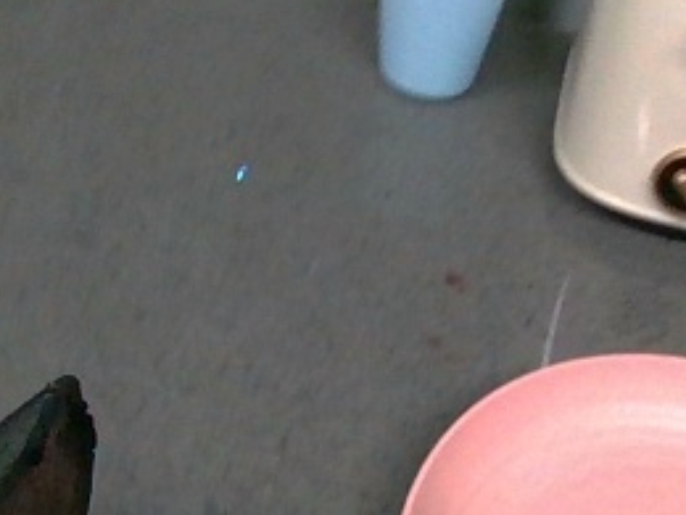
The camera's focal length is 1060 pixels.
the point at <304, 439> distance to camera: 16.7 in.
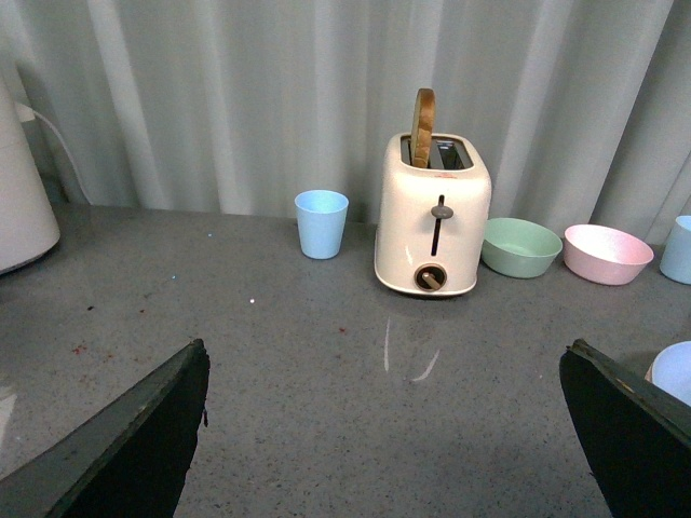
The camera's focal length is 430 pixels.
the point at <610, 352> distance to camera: 19.4 in.
